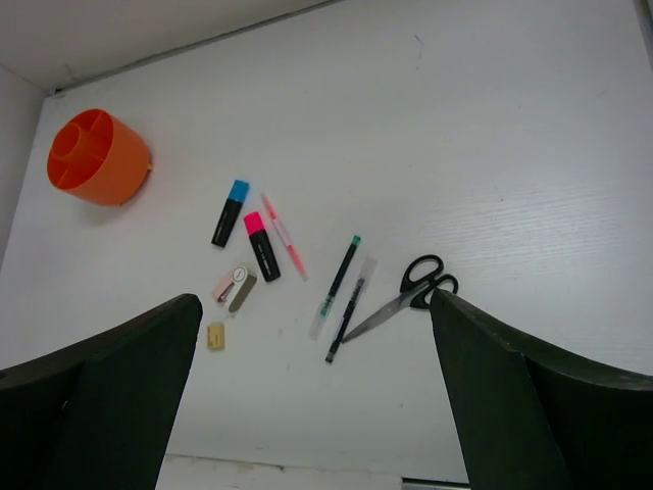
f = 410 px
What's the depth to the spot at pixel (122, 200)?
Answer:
26.7 inches
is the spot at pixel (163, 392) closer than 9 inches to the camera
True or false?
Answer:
True
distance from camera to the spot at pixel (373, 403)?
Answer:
18.5 inches
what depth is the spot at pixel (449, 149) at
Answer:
20.7 inches
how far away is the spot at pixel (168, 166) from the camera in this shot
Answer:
27.4 inches
